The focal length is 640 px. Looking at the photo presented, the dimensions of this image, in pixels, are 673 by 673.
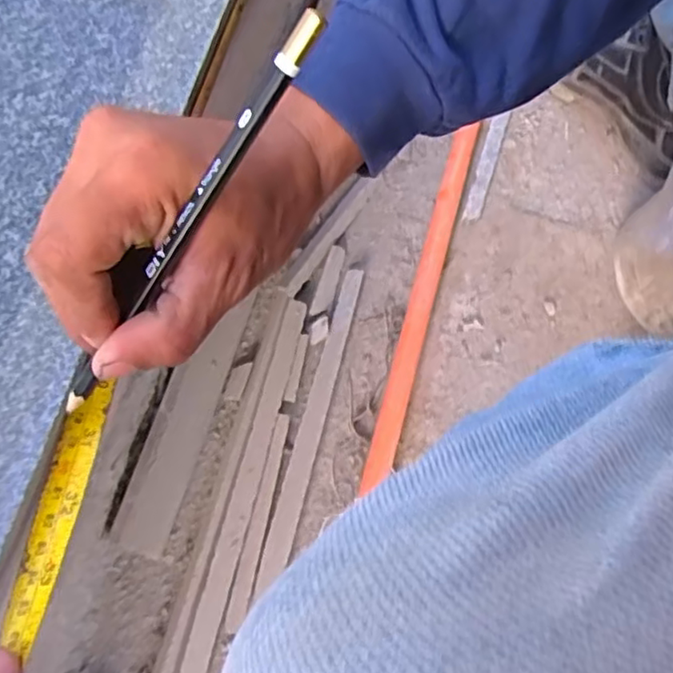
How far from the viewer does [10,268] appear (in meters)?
0.262

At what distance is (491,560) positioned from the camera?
92mm

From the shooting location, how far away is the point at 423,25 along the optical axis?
24.6cm

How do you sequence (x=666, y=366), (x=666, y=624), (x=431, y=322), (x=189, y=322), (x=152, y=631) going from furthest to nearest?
(x=431, y=322), (x=152, y=631), (x=189, y=322), (x=666, y=366), (x=666, y=624)

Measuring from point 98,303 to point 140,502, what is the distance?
0.968 ft

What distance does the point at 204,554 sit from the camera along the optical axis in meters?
0.474

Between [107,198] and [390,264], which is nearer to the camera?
[107,198]

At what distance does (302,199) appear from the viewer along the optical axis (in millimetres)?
244

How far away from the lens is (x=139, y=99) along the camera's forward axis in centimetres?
29.0

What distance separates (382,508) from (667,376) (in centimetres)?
6.3

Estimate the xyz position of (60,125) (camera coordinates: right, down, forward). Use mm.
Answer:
(-124, -95, 285)

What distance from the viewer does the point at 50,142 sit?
0.922 ft

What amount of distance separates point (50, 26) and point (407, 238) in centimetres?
34.0

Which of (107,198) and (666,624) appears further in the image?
(107,198)

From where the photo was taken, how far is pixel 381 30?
0.242 m

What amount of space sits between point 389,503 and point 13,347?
0.642 feet

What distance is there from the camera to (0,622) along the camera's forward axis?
220 mm

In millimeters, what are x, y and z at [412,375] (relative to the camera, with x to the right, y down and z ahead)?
(63, 32, 527)

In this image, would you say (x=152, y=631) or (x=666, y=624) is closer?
(x=666, y=624)

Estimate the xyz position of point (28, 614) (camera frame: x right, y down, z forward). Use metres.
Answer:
(-0.107, 0.097, 0.222)

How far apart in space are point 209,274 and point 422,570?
15.1 centimetres

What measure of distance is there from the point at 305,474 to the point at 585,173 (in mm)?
392

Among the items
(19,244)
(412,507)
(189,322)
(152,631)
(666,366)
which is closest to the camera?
(412,507)
